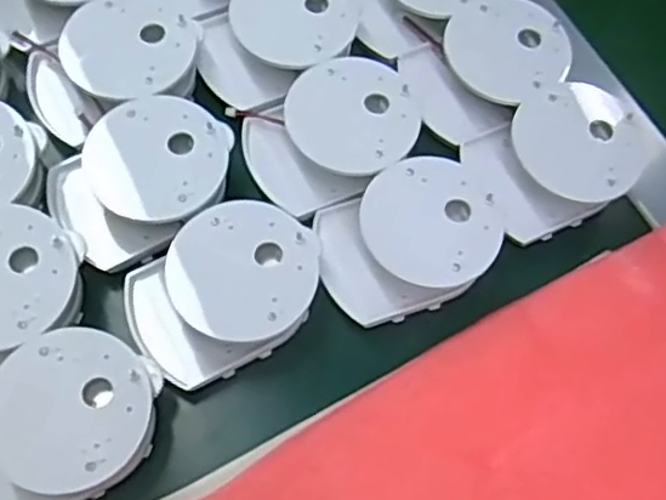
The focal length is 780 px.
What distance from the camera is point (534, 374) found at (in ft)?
1.122

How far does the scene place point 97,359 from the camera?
0.310 metres

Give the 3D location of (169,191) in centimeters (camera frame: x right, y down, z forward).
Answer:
(-7.2, -2.6, 34.6)

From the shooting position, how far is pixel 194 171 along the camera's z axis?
348mm

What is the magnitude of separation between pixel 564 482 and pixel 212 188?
19.6 centimetres

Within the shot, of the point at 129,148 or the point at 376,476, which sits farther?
the point at 129,148

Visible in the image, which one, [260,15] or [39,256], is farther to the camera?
[260,15]

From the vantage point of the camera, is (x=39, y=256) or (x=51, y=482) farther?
(x=39, y=256)

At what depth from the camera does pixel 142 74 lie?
37.1cm

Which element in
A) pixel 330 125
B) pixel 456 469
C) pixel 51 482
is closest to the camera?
pixel 51 482

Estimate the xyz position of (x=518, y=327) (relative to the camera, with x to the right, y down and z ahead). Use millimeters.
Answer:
(83, 35, 350)

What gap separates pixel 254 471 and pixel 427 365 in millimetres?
87

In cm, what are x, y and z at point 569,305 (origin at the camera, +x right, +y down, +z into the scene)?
(10.8, 2.5, 35.4)

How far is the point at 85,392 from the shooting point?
30.6cm

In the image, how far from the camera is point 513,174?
0.380 m

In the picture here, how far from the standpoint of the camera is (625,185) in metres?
0.357

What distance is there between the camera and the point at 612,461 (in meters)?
0.328

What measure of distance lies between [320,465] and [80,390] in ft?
0.330

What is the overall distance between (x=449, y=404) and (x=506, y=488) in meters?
0.041

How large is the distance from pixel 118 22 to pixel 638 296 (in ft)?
0.914

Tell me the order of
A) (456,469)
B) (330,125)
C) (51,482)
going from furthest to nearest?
(330,125) → (456,469) → (51,482)

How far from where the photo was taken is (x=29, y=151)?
34.9cm

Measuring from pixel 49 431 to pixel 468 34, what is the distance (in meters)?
0.264
